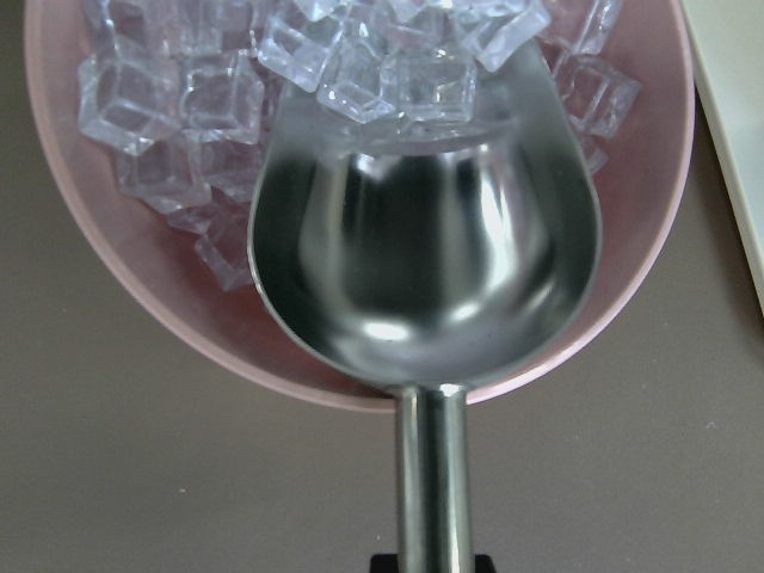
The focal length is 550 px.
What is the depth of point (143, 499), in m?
0.223
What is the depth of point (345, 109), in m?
0.186
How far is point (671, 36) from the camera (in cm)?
19.0
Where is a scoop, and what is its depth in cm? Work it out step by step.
Position in the image: (423, 257)
Opposite edges: (301, 345), (588, 290)
Size in the image = √((588 − 301)² + (345 − 290)²) = 292 px
True size ≈ 8.0 cm
Distance from the camera = focal length × true size / size in the image = 550 × 8.0 / 292 = 15.1 cm
